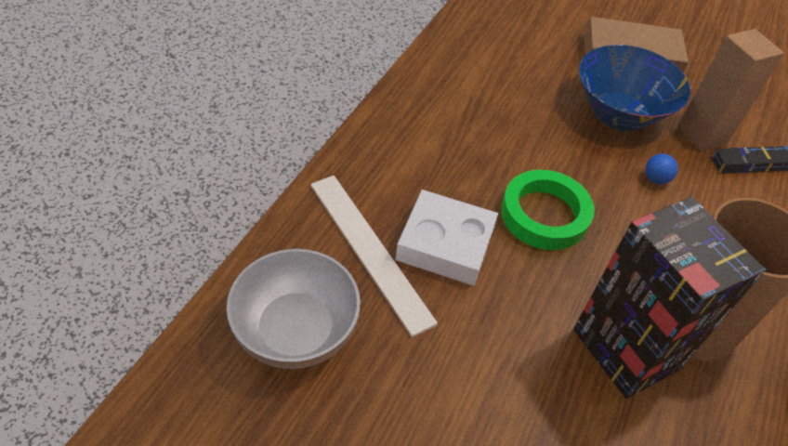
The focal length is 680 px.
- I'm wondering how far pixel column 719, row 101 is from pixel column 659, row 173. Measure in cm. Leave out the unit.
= 12.9
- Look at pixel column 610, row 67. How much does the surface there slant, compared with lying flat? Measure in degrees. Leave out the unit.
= 58
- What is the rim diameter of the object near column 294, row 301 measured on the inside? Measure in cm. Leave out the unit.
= 12.7
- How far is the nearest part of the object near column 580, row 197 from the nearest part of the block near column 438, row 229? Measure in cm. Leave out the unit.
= 1.7
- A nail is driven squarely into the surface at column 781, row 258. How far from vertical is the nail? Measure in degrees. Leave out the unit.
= 90
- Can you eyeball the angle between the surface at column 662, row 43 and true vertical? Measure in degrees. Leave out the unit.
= 90
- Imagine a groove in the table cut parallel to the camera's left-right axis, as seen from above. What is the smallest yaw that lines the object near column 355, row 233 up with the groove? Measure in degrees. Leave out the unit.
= 60
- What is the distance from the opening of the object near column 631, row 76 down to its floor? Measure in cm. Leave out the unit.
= 5.8
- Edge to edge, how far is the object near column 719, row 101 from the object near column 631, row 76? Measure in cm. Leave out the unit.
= 0.6
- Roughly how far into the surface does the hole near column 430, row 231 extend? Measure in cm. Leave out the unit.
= 0.5
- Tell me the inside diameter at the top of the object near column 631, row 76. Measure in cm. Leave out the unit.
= 15.1
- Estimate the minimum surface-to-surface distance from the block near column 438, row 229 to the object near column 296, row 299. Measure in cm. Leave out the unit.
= 7.6
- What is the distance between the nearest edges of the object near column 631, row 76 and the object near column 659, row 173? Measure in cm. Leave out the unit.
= 4.8
